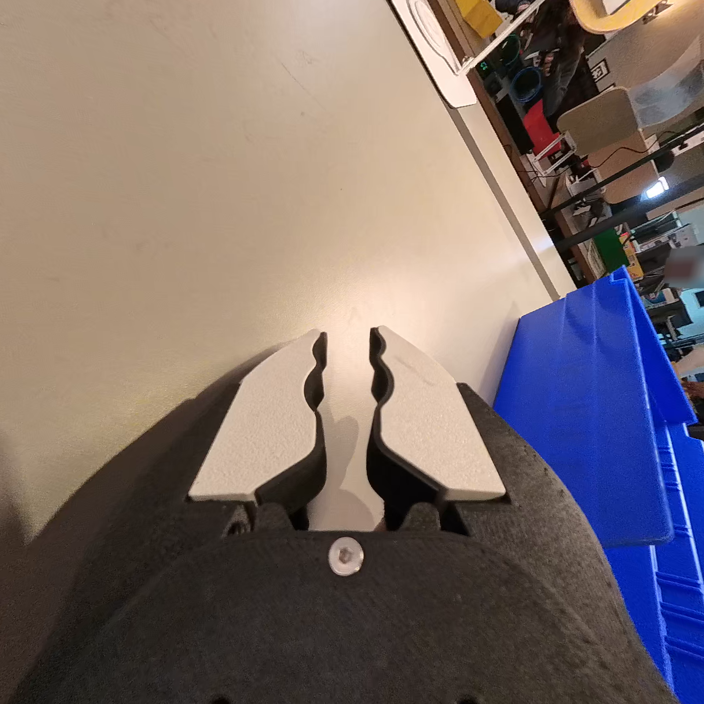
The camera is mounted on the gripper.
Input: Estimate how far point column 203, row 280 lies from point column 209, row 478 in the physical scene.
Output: My estimate is 96 mm.
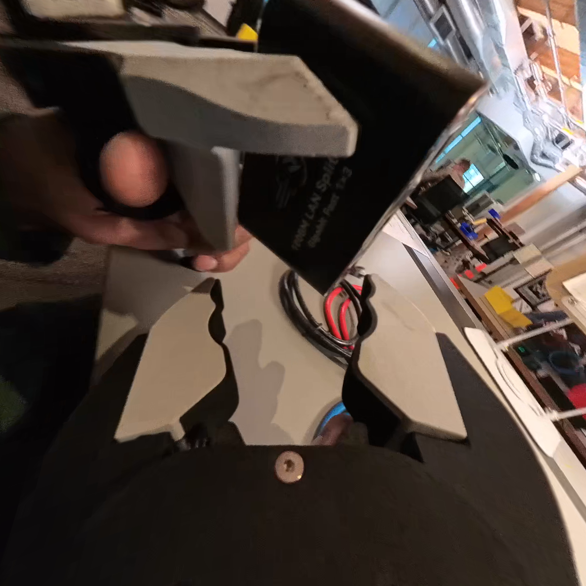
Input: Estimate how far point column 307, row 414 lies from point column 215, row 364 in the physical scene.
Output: My estimate is 130 mm.
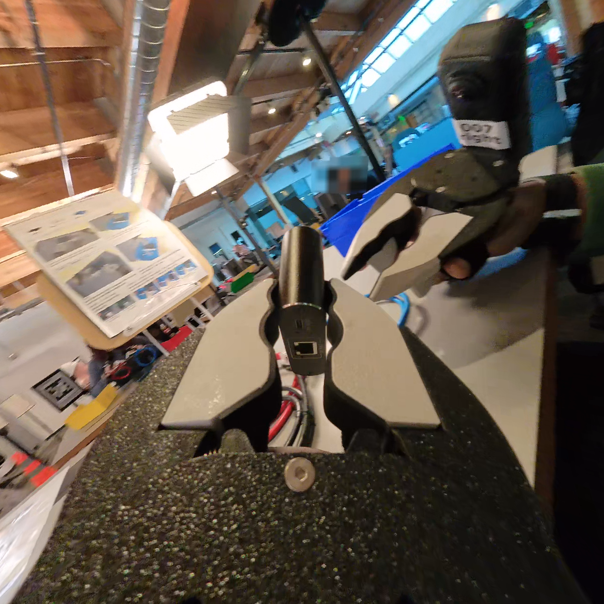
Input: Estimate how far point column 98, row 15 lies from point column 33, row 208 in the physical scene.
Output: My estimate is 2647 mm.
